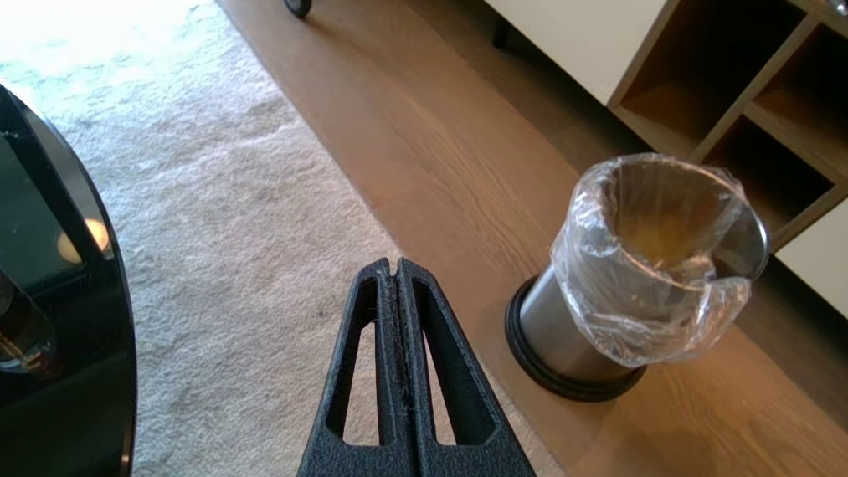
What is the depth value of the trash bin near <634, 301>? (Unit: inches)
23.8 in
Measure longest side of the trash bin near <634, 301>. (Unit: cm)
36.7 cm
